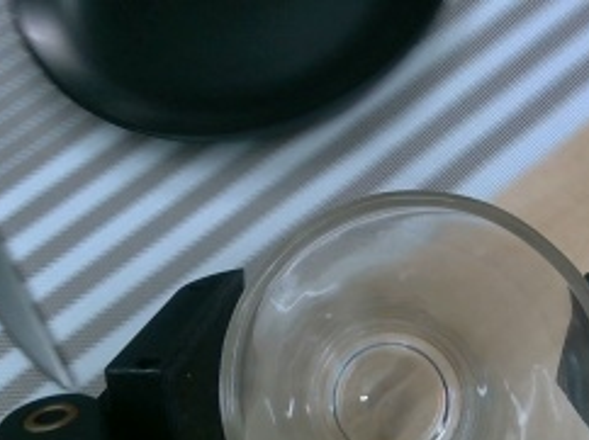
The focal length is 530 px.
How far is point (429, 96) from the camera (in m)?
0.255
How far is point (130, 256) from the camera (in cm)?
24.2
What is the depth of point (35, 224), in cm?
24.8
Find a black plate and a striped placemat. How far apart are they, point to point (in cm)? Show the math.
Black plate: pixel (193, 69), depth ≈ 25.2 cm
Striped placemat: pixel (127, 212), depth ≈ 24.7 cm
Gap in the image plane ≈ 7.6 cm
Depth gap = 25.2 - 24.7 = 0.5 cm
Distance = √(gap in the image plane² + depth gap²) = √(7.6² + 0.5²) = 7.6 cm
